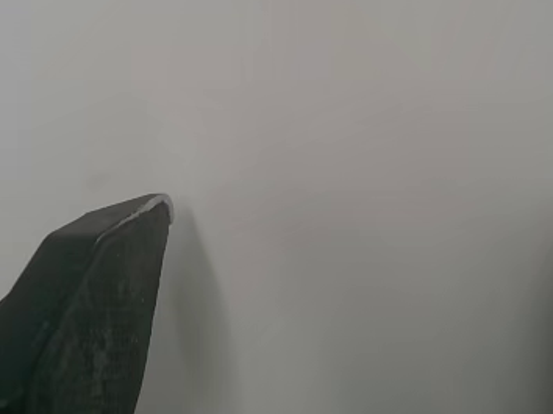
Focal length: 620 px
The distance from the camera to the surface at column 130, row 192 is 11.0 cm.
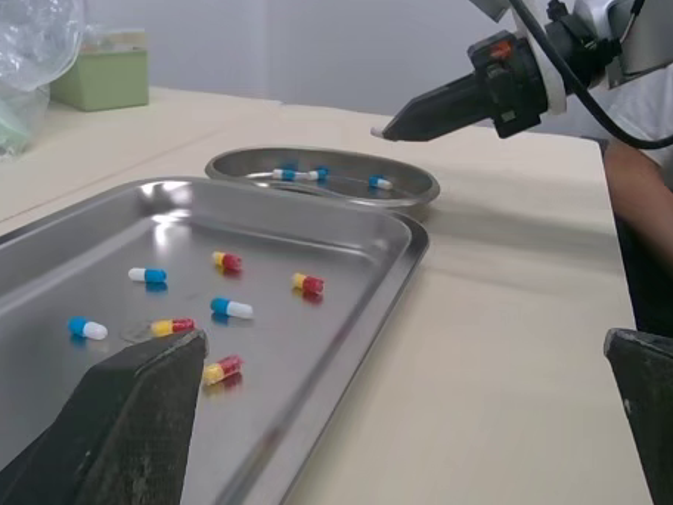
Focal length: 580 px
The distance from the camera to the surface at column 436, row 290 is 32.7 cm.
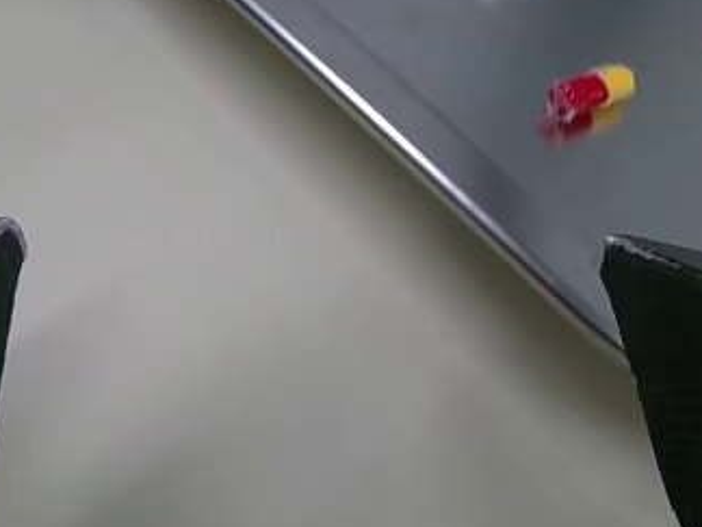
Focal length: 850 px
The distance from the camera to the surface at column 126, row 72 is 17.2 cm.
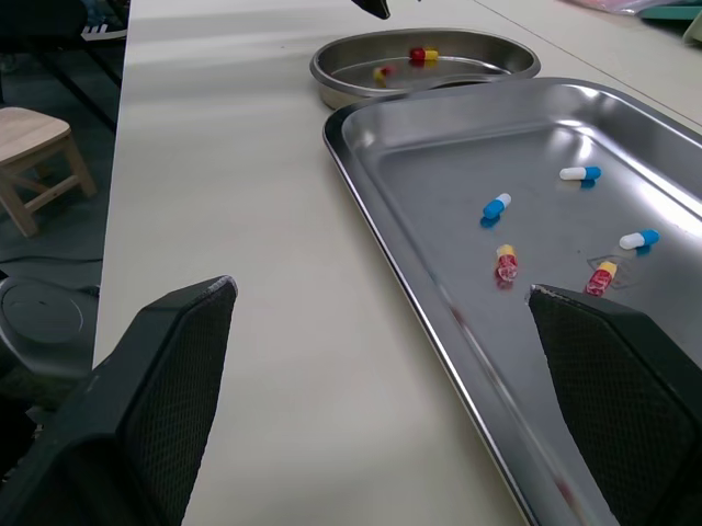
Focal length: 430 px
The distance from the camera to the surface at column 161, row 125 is 29.1 cm.
